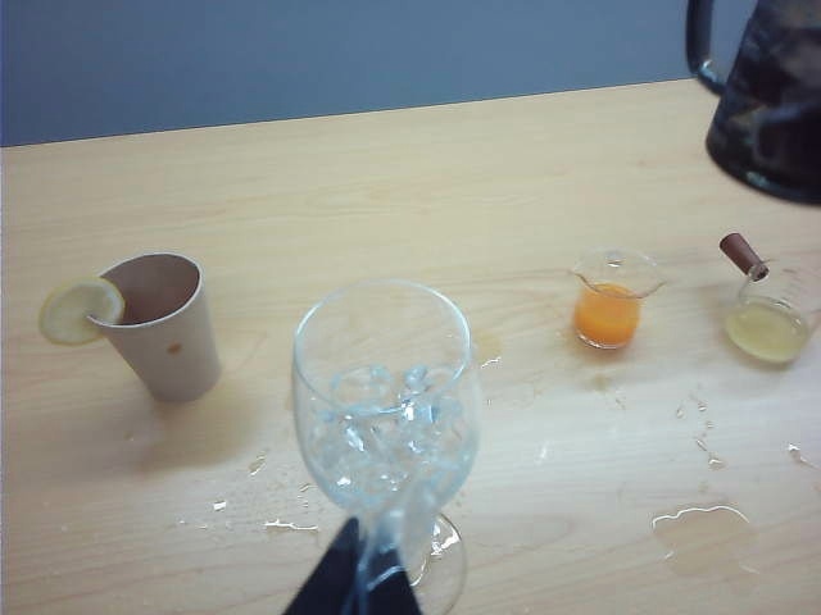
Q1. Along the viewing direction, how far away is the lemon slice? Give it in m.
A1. 0.367 m

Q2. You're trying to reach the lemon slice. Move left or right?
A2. Left

